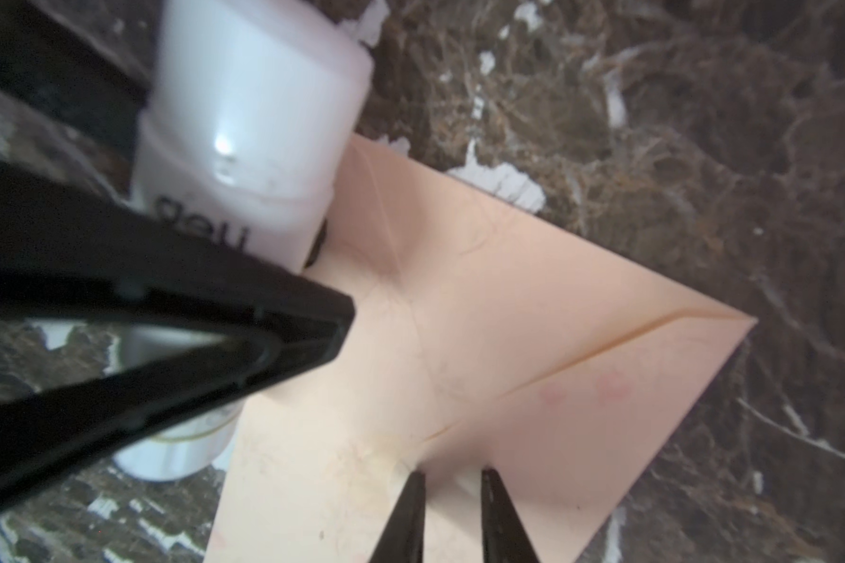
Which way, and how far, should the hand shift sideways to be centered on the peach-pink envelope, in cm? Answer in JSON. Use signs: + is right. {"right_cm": 2.2}
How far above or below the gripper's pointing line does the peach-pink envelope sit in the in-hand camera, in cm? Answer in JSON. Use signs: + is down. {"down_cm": -3.3}
